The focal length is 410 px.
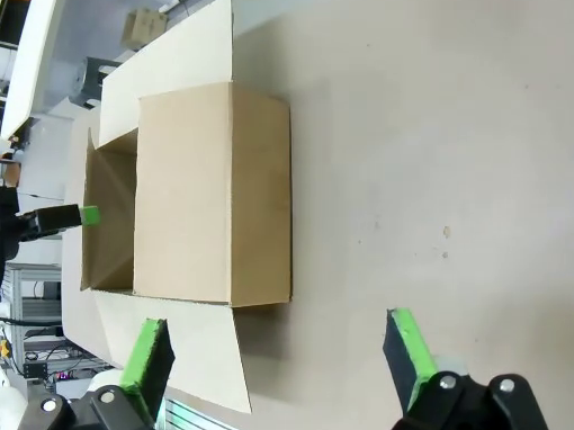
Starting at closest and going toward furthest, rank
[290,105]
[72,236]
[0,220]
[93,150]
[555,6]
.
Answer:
[555,6]
[0,220]
[290,105]
[93,150]
[72,236]

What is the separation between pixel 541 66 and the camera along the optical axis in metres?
0.316

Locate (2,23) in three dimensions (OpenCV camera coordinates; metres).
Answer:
(-4.097, -2.811, 4.412)

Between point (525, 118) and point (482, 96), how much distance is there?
0.049 m

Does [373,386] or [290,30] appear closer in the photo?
[373,386]

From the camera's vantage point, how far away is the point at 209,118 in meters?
0.428

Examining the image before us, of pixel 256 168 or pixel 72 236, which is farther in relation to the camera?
pixel 72 236

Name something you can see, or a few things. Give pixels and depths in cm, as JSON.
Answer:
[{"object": "box", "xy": [204, 199], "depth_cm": 42.2}]

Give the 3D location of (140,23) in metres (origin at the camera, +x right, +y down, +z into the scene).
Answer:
(-0.931, -1.240, 2.300)

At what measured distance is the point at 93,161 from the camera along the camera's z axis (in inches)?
25.25

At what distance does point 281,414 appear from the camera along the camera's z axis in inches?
18.90

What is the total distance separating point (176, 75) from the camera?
0.508 metres

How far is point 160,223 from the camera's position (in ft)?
1.429

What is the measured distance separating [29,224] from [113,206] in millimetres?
256

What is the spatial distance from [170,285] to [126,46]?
2443 mm

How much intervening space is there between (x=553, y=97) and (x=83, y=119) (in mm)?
1009

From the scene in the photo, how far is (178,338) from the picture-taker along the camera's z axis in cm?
47.4

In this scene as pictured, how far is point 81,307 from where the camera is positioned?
34.44 inches
